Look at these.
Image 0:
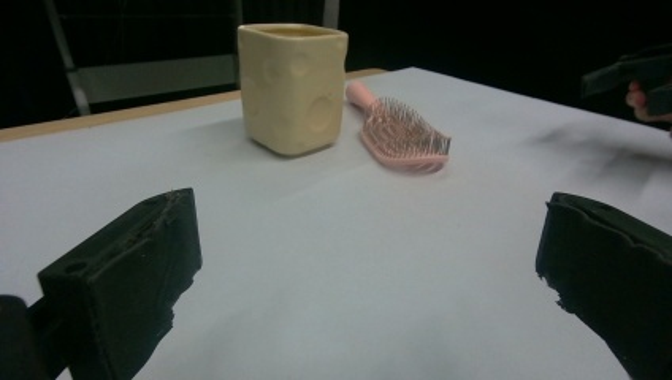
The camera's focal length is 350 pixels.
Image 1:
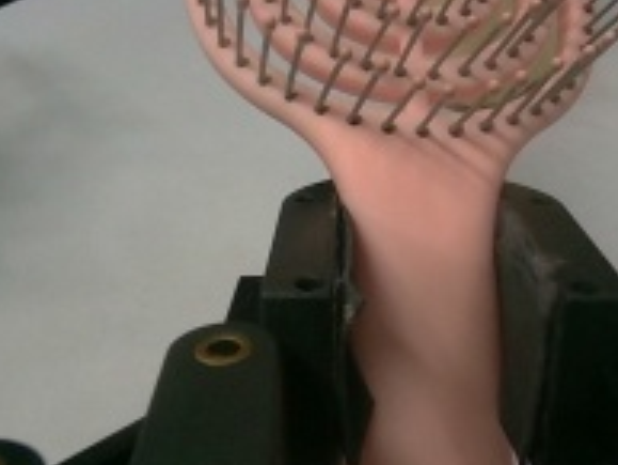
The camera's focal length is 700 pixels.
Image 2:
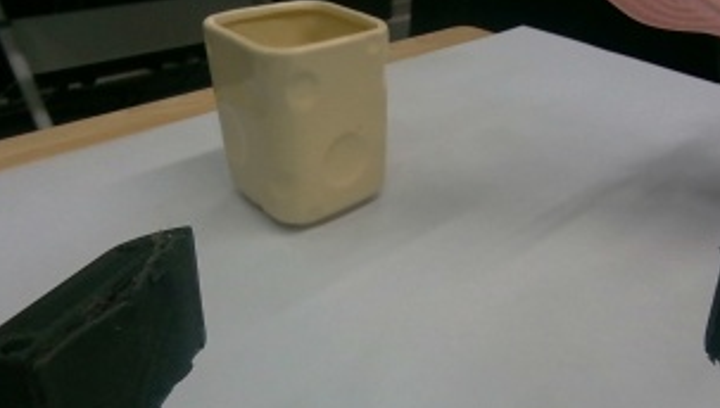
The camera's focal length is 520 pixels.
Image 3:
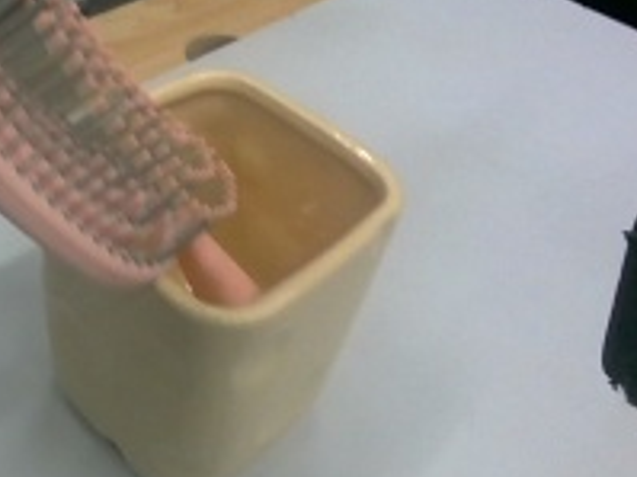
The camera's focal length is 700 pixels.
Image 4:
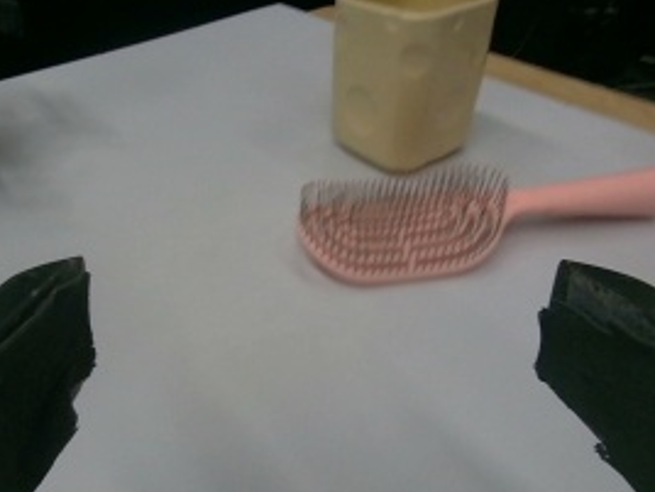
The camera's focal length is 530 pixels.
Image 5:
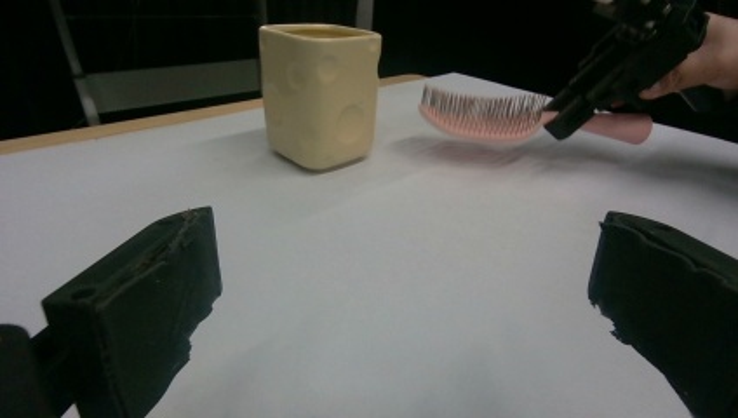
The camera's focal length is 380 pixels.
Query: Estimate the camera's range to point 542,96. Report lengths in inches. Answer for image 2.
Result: 19.2 inches
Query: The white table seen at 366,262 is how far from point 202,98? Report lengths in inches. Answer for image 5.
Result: 68.3 inches
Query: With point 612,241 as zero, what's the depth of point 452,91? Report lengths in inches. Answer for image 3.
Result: 2.5 inches
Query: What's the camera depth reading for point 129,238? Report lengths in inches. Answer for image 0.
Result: 2.6 inches
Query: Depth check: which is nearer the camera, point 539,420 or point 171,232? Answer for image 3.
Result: point 171,232
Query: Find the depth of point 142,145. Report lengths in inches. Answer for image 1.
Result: 13.6 inches
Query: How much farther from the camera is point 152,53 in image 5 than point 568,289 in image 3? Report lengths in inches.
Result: 50.1 inches
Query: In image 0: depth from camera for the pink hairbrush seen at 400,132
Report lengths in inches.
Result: 15.1 inches
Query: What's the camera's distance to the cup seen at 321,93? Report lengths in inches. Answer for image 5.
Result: 11.5 inches
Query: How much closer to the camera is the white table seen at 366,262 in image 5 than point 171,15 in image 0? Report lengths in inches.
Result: 55.0 inches
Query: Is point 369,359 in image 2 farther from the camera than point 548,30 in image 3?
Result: nope
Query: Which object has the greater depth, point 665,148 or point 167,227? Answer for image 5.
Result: point 665,148
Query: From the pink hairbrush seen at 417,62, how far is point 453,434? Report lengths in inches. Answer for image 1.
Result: 1.7 inches
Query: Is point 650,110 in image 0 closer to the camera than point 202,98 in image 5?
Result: yep
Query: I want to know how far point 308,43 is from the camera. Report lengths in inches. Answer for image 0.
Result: 11.2 inches
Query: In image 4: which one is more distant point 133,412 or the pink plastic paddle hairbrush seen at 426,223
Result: the pink plastic paddle hairbrush seen at 426,223
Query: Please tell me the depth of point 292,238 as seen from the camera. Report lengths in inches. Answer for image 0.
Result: 9.3 inches
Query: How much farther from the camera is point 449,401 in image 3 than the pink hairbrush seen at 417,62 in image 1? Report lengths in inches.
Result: 8.2 inches
